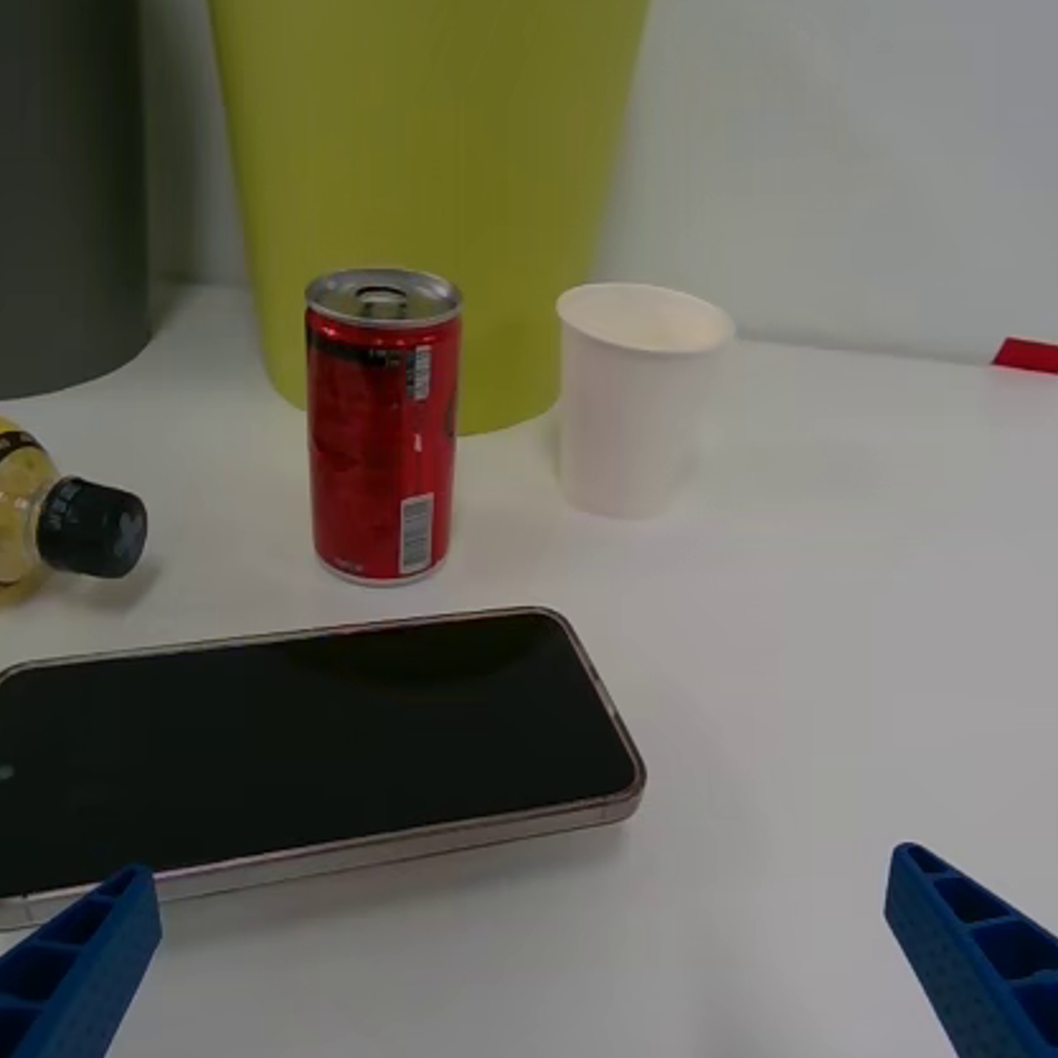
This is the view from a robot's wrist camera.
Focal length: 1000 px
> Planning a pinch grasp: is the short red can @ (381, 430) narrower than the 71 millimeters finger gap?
yes
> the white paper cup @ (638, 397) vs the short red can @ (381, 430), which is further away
the white paper cup
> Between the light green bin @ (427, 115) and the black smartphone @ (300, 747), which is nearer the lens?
the black smartphone
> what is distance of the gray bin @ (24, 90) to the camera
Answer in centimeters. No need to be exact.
about 39 centimeters
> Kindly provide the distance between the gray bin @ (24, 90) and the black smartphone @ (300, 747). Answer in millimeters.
about 311 millimeters
